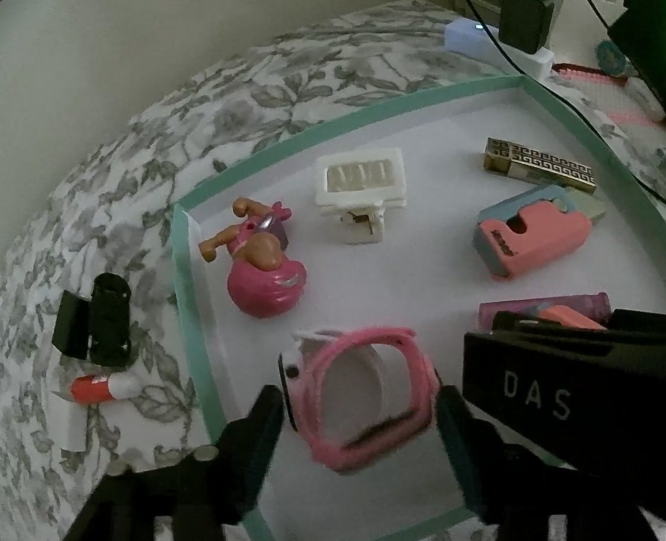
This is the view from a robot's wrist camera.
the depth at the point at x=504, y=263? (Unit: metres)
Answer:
The point at x=504, y=263 sits 0.142 metres from the camera.
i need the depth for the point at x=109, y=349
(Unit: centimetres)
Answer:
The distance between the lens and the point at x=109, y=349 is 18.4 centimetres.
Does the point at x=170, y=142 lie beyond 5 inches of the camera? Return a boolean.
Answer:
true
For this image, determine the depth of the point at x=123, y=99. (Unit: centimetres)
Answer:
From where the picture was taken, the point at x=123, y=99 is about 37.5 centimetres away.
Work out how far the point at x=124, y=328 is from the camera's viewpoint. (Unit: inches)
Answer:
The distance from the camera to the point at x=124, y=328 is 8.1 inches.
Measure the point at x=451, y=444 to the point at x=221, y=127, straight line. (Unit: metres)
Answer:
The actual distance between the point at x=451, y=444 and the point at x=221, y=127 is close to 0.314 metres.
